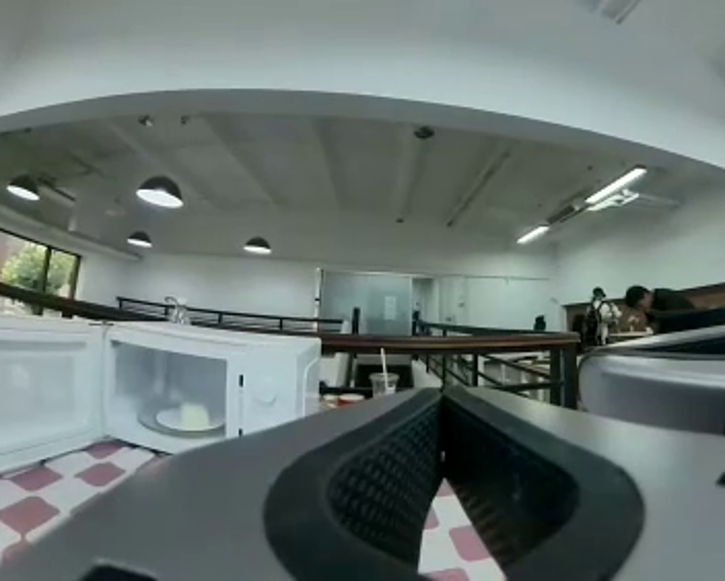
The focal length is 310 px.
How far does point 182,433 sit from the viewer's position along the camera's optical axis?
2.016 feet

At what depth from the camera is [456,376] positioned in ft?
11.260

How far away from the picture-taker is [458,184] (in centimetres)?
415.6

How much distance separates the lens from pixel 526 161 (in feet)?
10.897

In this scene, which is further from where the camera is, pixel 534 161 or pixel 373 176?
pixel 373 176

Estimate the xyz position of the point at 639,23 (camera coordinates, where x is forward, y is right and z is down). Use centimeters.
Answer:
(122.9, 206.1, -201.5)

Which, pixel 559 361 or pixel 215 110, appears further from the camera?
pixel 215 110

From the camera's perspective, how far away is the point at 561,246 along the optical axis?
15.276ft

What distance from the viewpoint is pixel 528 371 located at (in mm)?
1689

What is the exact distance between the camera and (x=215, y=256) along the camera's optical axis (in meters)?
5.339

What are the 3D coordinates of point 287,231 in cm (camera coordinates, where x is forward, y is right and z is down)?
(543.7, -132.6, -99.1)

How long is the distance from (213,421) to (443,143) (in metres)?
3.538

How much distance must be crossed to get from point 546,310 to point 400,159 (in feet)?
12.125

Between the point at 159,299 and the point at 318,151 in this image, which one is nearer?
the point at 318,151

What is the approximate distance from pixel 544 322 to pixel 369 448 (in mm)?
5842

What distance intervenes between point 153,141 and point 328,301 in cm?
379.5

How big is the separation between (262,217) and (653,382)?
5.804 metres

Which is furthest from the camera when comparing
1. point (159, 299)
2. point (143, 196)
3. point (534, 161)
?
point (159, 299)

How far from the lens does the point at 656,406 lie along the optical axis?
0.070 metres

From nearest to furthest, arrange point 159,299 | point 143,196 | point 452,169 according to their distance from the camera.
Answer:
1. point 143,196
2. point 452,169
3. point 159,299

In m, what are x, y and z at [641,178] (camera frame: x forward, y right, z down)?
(2.764, 3.487, -1.314)

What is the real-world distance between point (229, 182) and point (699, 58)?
5.993 meters

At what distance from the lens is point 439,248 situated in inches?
210.19
